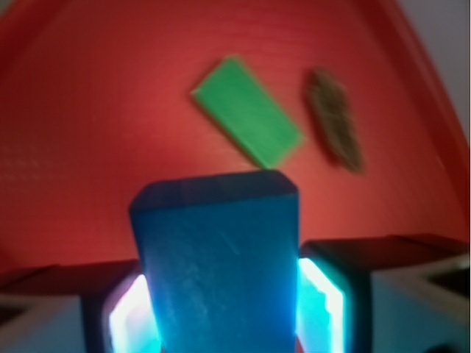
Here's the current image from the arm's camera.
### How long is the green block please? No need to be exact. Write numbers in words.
two inches

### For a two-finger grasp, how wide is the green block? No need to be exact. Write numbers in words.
one inch

